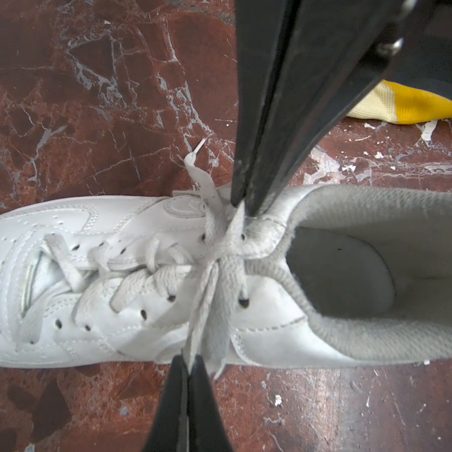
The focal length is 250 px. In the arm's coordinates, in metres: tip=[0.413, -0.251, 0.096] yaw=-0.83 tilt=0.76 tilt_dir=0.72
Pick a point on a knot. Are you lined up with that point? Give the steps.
Knot: at (220, 255)
Going straight down, the gripper lands at: (183, 342)
Error right in the image ≈ 0.010 m
Error up in the image ≈ 0.037 m
Image right, in the arm's axes = (cos(yaw), sin(yaw)) = (cos(-0.83), sin(-0.83)) = (0.675, -0.738)
Image up, in the arm's axes = (-sin(yaw), cos(yaw)) = (0.738, 0.675)
Move = error right × image right + error up × image up = 0.010 × (0.675, -0.738) + 0.037 × (0.738, 0.675) = (0.034, 0.018) m
New position = tip + move = (0.413, -0.251) + (0.034, 0.018) = (0.447, -0.233) m
Length of the move = √(0.034² + 0.018²) = 0.038 m
Lined up (within 0.02 m)? 0.038 ≥ 0.02, so no
